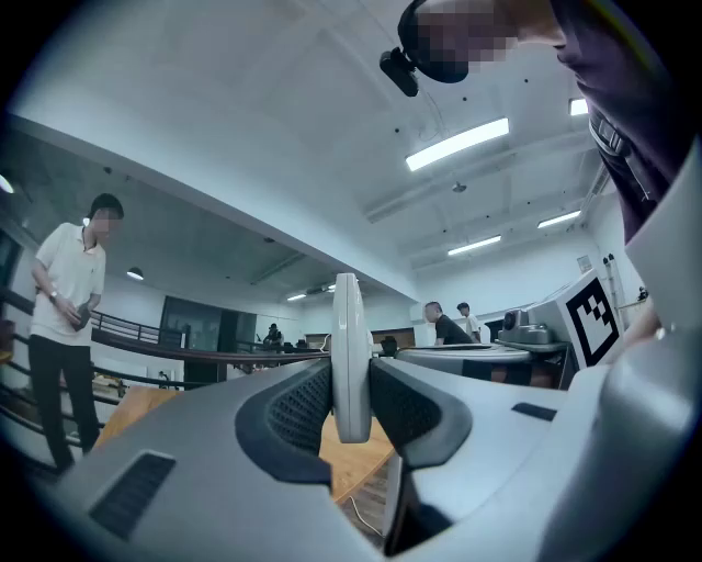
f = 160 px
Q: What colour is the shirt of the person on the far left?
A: White
Q: How far is the spot @ (x=347, y=352) from where the picture was taken, in m? Answer in a sentence.
A: Seen from the camera, the spot @ (x=347, y=352) lies at a depth of 0.10 m.
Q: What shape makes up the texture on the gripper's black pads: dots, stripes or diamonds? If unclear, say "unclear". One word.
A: unclear
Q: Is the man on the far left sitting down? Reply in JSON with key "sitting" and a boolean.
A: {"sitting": false}
